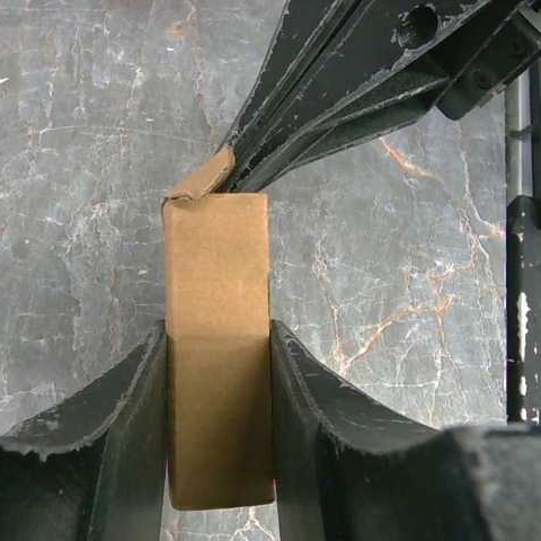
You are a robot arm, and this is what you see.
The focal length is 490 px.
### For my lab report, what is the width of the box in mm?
27

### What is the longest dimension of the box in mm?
94

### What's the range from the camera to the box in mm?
127

